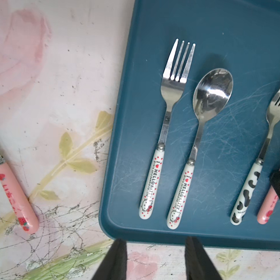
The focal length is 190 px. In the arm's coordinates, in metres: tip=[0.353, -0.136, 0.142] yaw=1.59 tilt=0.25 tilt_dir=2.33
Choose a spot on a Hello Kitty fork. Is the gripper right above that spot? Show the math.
Hello Kitty fork: pixel (170, 91)
Where the gripper would land: (135, 155)
Error right in the image ~ 0.035 m
Error up in the image ~ 0.063 m
Image right, in the arm's axes = (cos(yaw), sin(yaw)) = (cos(1.59), sin(1.59)) = (-0.019, 1.000)
Image up, in the arm's axes = (-sin(yaw), cos(yaw)) = (-1.000, -0.019)
Move = error right * image right + error up * image up = 0.035 * (-0.019, 1.000) + 0.063 * (-1.000, -0.019) = (-0.064, 0.034) m
Goal = tip + move = (0.353, -0.136) + (-0.064, 0.034) = (0.289, -0.102) m
Distance to move = sqrt((-0.064)**2 + 0.034**2) = 0.072 m
Lined up (within 0.02 m)? 0.072 >= 0.02, so no
